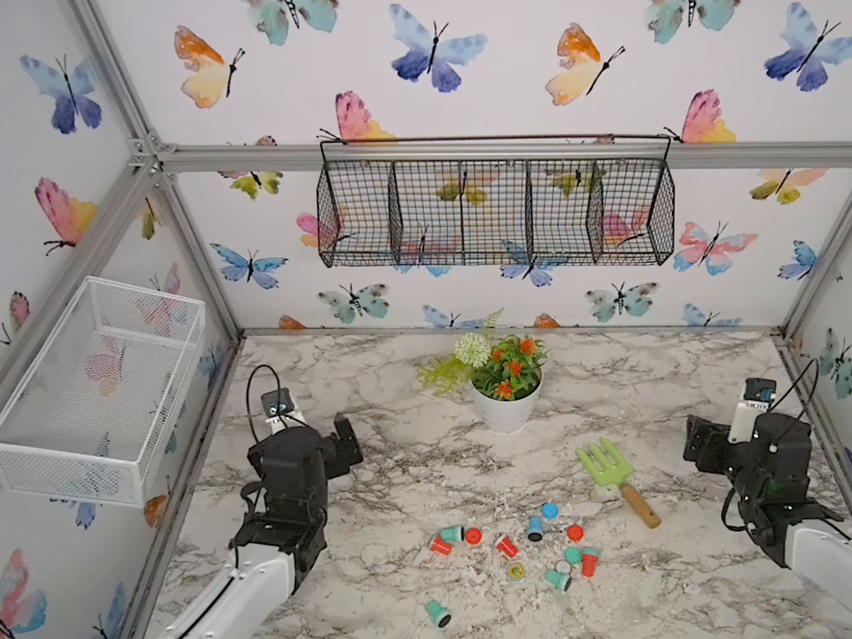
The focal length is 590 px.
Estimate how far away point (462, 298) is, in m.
1.213
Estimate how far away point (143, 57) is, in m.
0.861
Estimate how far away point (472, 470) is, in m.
1.021
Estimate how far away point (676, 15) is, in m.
0.818
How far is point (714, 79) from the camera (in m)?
0.890
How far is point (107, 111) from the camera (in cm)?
86.5
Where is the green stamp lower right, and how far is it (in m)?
(561, 582), 0.876 m
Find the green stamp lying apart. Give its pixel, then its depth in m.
(438, 615), 0.848 m
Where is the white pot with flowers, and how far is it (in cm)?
(503, 373), 97.2 cm
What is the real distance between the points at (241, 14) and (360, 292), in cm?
51.1
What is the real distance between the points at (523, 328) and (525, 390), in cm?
31.4
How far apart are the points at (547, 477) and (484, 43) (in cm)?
68.5
